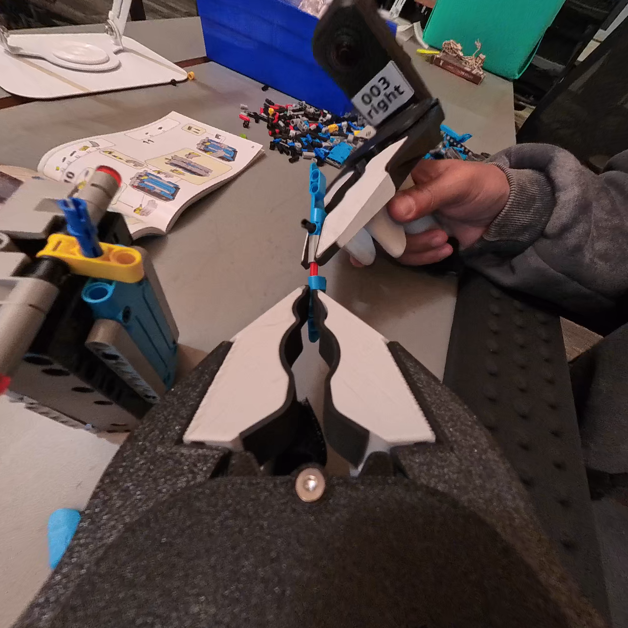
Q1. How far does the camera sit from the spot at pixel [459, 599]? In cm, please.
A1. 3.9

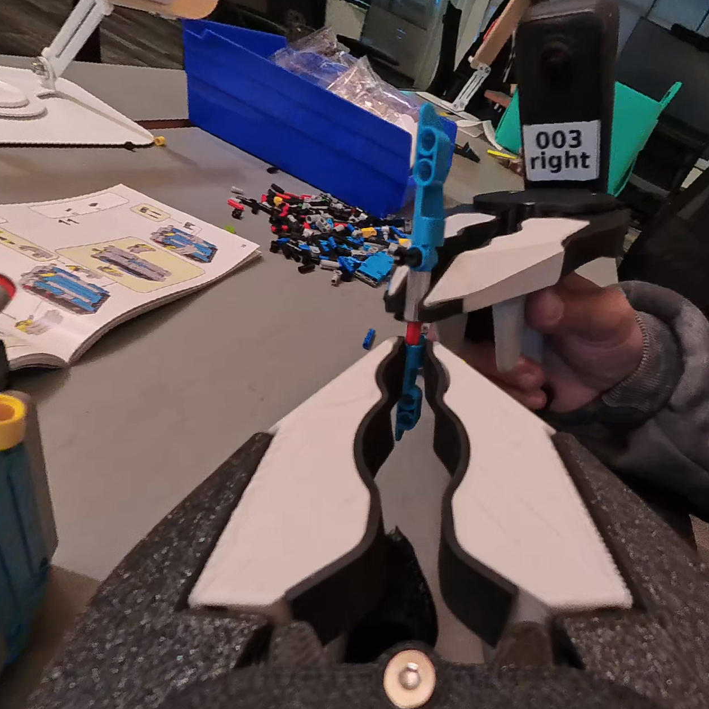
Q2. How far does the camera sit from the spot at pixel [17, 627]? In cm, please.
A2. 13.5

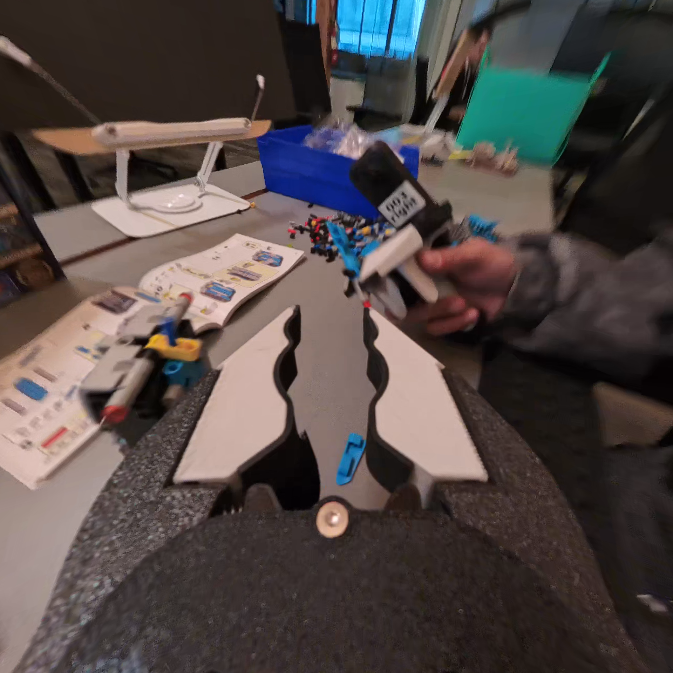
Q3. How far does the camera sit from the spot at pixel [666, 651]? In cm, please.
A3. 15.1

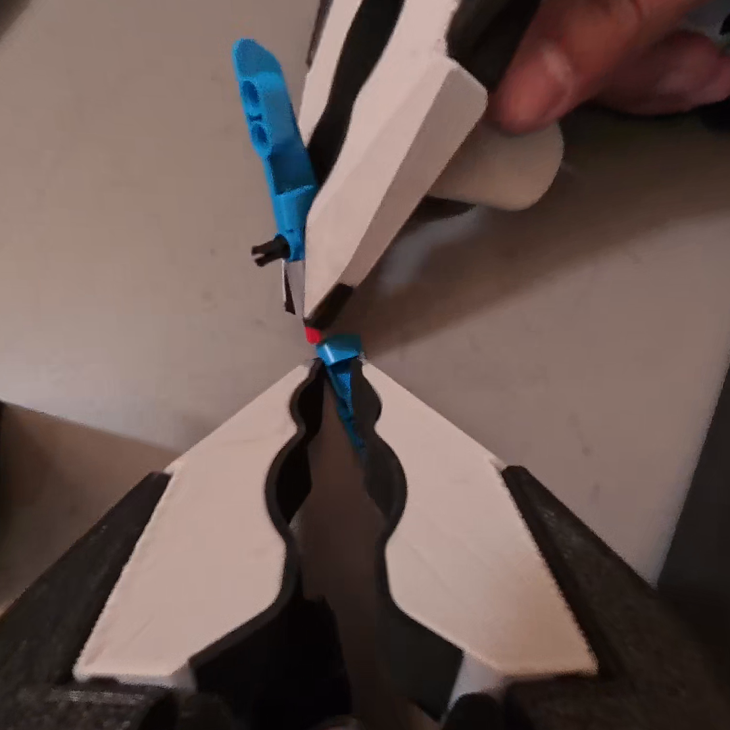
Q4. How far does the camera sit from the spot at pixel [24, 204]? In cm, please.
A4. 16.5

